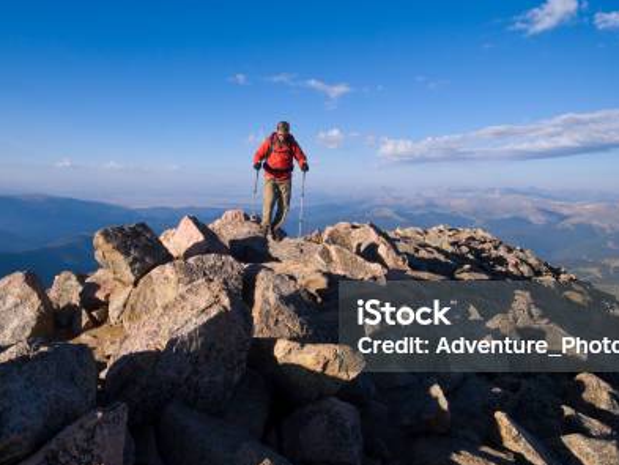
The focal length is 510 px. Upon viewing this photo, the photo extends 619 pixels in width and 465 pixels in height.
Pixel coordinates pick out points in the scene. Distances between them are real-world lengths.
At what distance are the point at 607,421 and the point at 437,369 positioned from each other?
456 centimetres

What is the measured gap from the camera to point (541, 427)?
13.1 metres

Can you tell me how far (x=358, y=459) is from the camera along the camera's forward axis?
887 cm

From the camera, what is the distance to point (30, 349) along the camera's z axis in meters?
7.04

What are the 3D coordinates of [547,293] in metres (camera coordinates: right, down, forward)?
(9.43, 2.46, 21.72)

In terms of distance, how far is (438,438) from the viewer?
35.1 ft

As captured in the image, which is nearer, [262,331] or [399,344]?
[262,331]

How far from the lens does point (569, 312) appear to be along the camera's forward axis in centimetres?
2111

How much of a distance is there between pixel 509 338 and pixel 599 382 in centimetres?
249

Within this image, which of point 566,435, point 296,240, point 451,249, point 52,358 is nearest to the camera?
point 52,358

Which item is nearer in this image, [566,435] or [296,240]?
[566,435]

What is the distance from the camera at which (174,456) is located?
7837 millimetres

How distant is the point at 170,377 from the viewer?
343 inches

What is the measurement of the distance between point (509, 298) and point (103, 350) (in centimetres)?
1433

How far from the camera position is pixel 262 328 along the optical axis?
11.3 m

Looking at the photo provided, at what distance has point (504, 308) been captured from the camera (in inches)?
744

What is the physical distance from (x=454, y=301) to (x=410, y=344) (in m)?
3.89

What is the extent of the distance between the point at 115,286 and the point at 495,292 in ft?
45.0

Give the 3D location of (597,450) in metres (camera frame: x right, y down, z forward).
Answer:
(6.10, 4.65, 11.80)

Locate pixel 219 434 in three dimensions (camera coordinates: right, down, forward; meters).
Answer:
(-1.43, 3.18, 7.98)

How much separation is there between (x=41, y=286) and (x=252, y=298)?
7158mm

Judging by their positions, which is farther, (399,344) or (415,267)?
(415,267)

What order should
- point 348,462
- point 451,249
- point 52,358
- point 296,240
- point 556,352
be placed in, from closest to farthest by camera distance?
point 52,358 < point 348,462 < point 556,352 < point 296,240 < point 451,249
